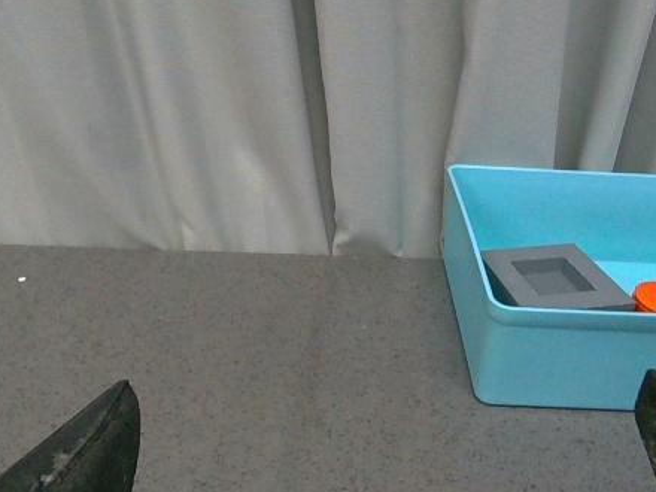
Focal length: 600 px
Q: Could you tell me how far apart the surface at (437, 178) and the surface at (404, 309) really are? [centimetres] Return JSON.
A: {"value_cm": 14.4}
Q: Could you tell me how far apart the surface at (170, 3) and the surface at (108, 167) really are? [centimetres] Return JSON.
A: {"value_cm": 17.1}
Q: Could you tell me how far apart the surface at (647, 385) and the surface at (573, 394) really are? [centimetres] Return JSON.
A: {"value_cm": 38.3}
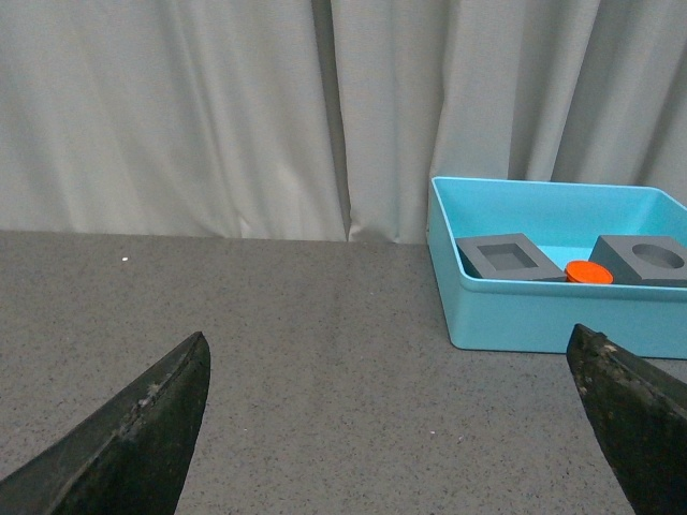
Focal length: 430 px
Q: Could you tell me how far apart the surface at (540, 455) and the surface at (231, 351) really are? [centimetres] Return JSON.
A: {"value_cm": 31.0}
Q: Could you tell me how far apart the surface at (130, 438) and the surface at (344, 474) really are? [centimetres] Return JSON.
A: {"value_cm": 31.4}
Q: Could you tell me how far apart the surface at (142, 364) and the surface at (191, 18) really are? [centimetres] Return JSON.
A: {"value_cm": 39.6}
